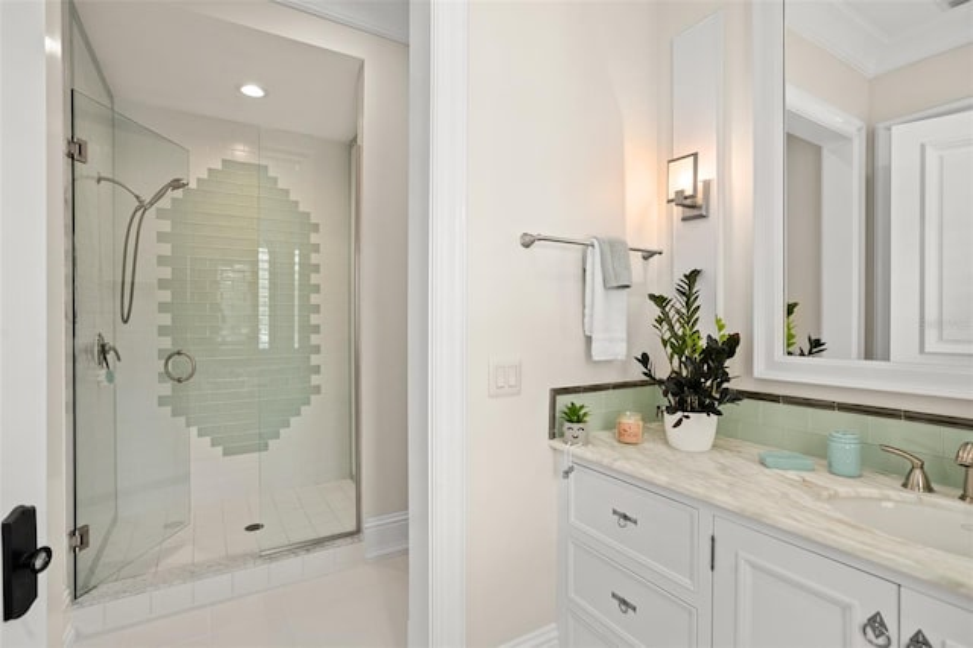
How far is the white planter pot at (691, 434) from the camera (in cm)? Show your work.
Edges: (664, 430), (716, 430)
True span ≈ 17.4 cm
Apparent span = 716 − 664 = 52 px
Focal length ≈ 450 px
Depth = focal length × true span ÷ apparent span = 450 × 17.4 ÷ 52 = 150.6 cm
